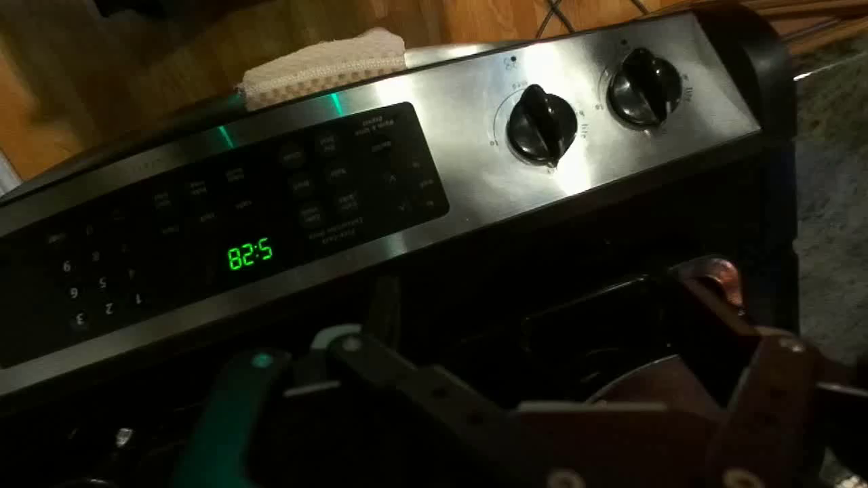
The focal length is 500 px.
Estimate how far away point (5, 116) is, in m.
1.05
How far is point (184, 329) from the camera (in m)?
0.32
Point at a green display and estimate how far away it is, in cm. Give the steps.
Pixel: (254, 253)
Edges: (229, 260), (271, 247)
Size in pixels = √((271 - 229)² + (260 - 247)²) = 44 px
Actual size ≈ 2.9 cm
Distance from the camera = focal length · actual size / size in pixels = 500 · 2.9 / 44 = 33.0 cm
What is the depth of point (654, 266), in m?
0.34
